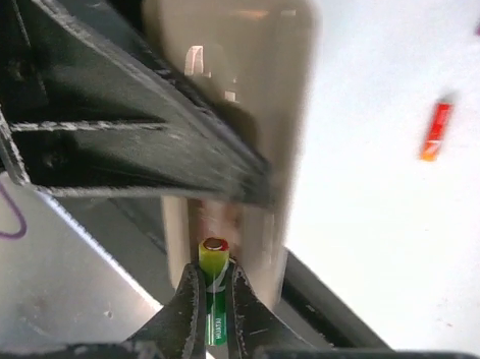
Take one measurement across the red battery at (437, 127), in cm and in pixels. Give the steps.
True size ≈ 4.8 cm
Edges: (427, 160), (448, 96)
Apparent size = √((448 - 427)² + (160 - 96)²) = 67 px
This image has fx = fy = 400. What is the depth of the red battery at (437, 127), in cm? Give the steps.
Depth = focal length · true size / apparent size = 400 · 4.8 / 67 = 28.7 cm
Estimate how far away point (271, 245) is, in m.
0.142
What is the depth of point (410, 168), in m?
0.317
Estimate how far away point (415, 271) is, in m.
0.343
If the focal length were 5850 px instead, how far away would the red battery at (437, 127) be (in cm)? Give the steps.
Depth = focal length · true size / apparent size = 5850 · 4.8 / 67 = 419.1 cm
